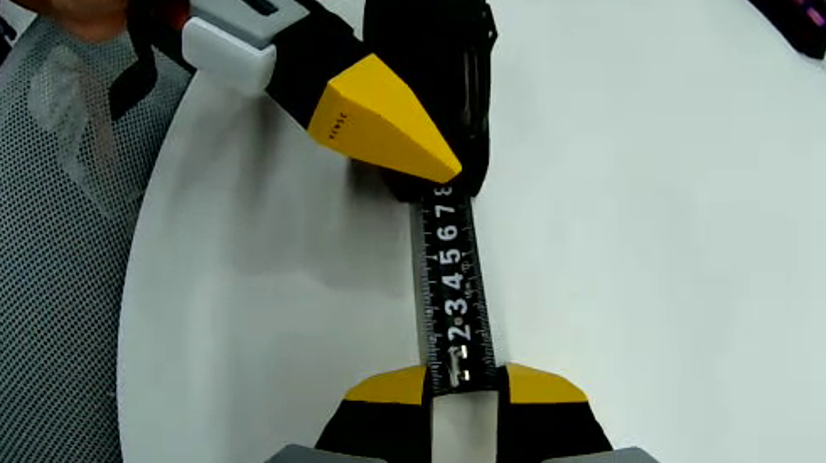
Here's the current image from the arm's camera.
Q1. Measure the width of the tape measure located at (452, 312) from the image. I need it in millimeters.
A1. About 25 mm.

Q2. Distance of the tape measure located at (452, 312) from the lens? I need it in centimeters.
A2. 12.4 cm from the camera.

